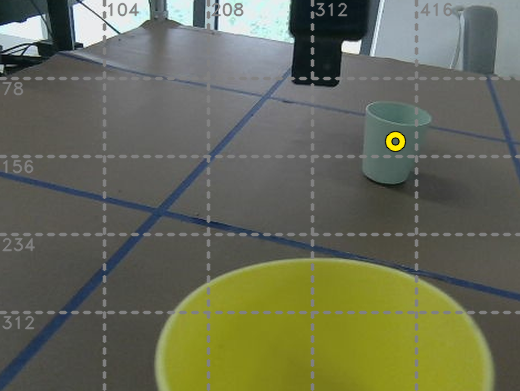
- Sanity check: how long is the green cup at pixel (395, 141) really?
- 0.11 metres
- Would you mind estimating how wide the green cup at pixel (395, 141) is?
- 0.07 metres
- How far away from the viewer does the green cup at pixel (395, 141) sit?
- 0.61 metres
